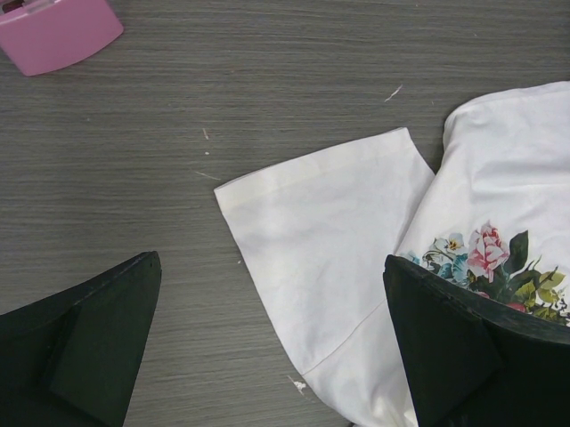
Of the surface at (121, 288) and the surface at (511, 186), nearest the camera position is the surface at (121, 288).
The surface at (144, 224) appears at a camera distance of 0.333 meters.
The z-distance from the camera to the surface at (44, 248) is 0.318 meters.
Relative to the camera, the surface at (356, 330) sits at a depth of 0.360 meters.
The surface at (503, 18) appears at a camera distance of 0.405 meters.
